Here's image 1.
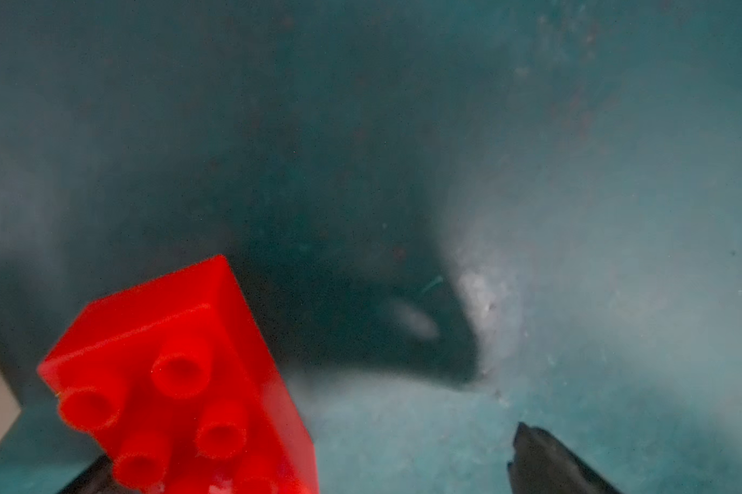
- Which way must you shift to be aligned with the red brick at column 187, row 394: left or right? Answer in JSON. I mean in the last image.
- {"estimate": "left"}
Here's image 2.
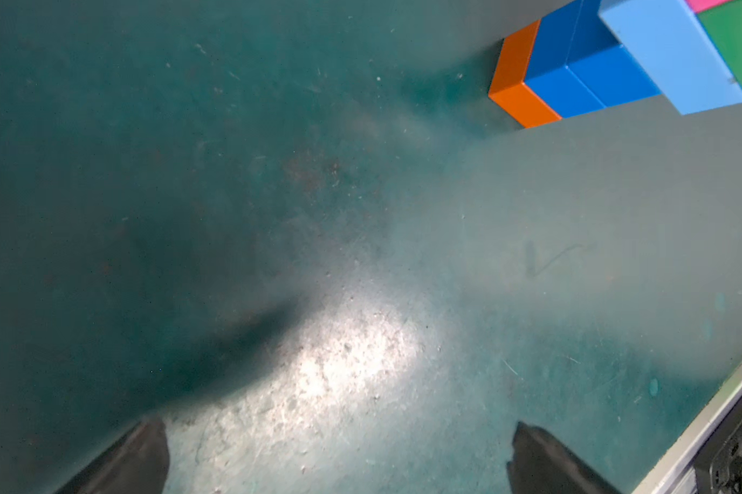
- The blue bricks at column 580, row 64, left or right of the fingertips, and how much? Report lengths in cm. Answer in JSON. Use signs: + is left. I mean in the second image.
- {"left_cm": -8.9}
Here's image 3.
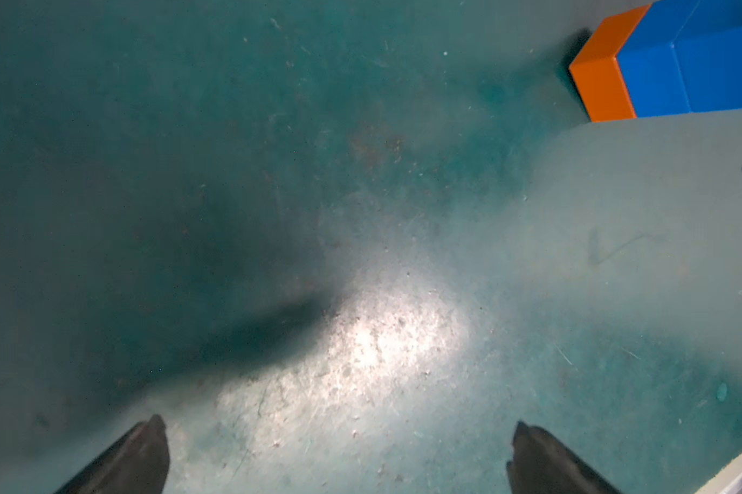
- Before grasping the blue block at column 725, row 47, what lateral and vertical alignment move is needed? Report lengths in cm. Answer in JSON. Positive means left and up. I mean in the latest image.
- {"left_cm": -12.0, "up_cm": 8.9}
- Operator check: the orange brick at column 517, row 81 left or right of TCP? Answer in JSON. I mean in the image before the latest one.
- {"estimate": "right"}
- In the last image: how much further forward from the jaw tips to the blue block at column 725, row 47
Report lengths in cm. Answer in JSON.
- {"estimate_cm": 6.4}
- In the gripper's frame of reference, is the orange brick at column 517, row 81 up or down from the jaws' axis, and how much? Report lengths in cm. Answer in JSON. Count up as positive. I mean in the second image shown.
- {"up_cm": 7.6}
